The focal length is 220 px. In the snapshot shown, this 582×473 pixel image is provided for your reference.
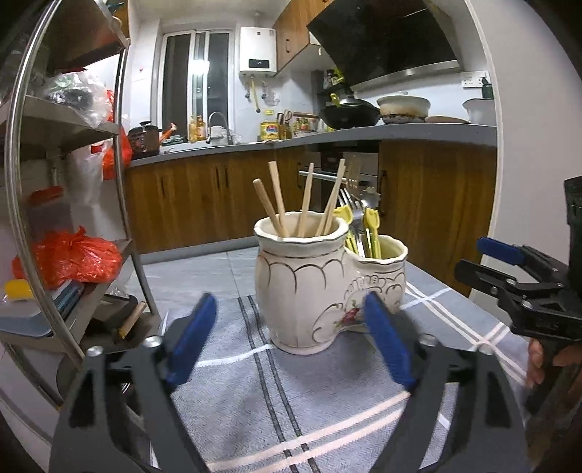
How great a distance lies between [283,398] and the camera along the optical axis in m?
0.165

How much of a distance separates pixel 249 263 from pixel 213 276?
264mm

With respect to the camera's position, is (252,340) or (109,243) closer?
(252,340)

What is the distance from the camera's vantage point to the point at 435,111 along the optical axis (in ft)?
2.746

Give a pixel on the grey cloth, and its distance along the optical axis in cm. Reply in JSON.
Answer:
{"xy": [327, 411], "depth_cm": 14.8}

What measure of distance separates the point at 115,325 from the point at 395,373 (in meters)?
0.854

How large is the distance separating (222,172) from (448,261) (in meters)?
1.429

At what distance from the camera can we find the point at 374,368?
0.188 meters

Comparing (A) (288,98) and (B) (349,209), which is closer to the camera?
(B) (349,209)

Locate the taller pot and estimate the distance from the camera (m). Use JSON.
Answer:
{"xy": [300, 287], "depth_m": 0.175}

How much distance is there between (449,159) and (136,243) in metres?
1.816

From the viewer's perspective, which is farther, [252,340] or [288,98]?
[288,98]

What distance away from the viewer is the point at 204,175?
4.693 ft

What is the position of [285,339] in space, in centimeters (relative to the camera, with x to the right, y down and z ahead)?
(-0.3, 9.9, 20.6)

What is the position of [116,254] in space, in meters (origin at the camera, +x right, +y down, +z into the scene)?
(-0.501, 0.044, 0.514)

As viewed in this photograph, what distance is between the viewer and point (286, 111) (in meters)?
1.794

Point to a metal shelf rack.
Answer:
(67,114)

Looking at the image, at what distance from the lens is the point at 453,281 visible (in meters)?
0.440

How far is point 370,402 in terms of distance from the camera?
151 mm

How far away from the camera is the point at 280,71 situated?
163.6 centimetres
